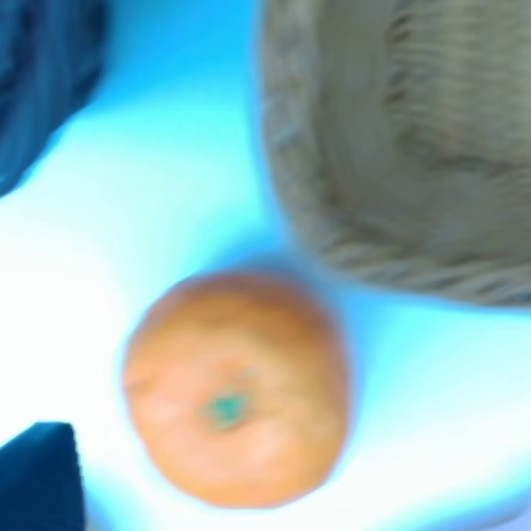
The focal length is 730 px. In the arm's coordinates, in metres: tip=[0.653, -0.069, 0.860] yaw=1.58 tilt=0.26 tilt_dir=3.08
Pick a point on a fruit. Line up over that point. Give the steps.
Fruit: at (237, 382)
Where the gripper would land: (339, 319)
Error right in the image ≈ -0.029 m
Error up in the image ≈ -0.013 m
Image right, in the arm's axes = (cos(yaw), sin(yaw)) = (cos(1.58), sin(1.58)) = (-0.009, 1.000)
Image up, in the arm's axes = (-sin(yaw), cos(yaw)) = (-1.000, -0.009)
Move = error right × image right + error up × image up = -0.029 × (-0.009, 1.000) + (-0.013) × (-1.000, -0.009) = (0.013, -0.029) m
Target = tip + move = (0.653, -0.069) + (0.013, -0.029) = (0.666, -0.098) m
Distance to move = √(0.013² + (-0.029)²) = 0.032 m
Lined up before moving (within 0.02 m)? 0.032 ≥ 0.02, so no
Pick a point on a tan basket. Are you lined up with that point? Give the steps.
Tan basket: at (488, 136)
Where the gripper would land: (339, 319)
Error right in the image ≈ 0.048 m
Error up in the image ≈ 0.055 m
Image right, in the arm's axes = (cos(yaw), sin(yaw)) = (cos(1.58), sin(1.58)) = (-0.009, 1.000)
Image up, in the arm's axes = (-sin(yaw), cos(yaw)) = (-1.000, -0.009)
Move = error right × image right + error up × image up = 0.048 × (-0.009, 1.000) + 0.055 × (-1.000, -0.009) = (-0.055, 0.048) m
Target = tip + move = (0.653, -0.069) + (-0.055, 0.048) = (0.598, -0.021) m
Distance to move = √((-0.055)² + 0.048²) = 0.073 m
Lined up (within 0.02 m)? 0.073 ≥ 0.02, so no
